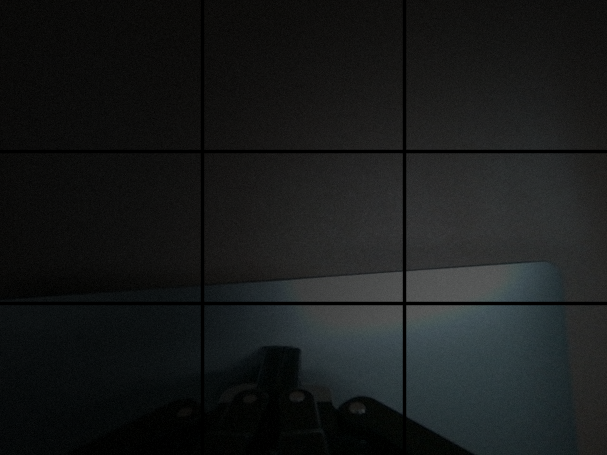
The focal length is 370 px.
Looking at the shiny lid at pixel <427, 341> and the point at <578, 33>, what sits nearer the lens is the shiny lid at pixel <427, 341>.
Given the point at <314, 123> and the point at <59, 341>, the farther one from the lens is the point at <314, 123>.
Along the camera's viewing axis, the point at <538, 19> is 20.6 centimetres out.
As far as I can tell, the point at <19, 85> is 16.1 centimetres from the camera.
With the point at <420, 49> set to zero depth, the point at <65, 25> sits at -2.7 centimetres.
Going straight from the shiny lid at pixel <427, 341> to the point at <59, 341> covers 16.4 centimetres.
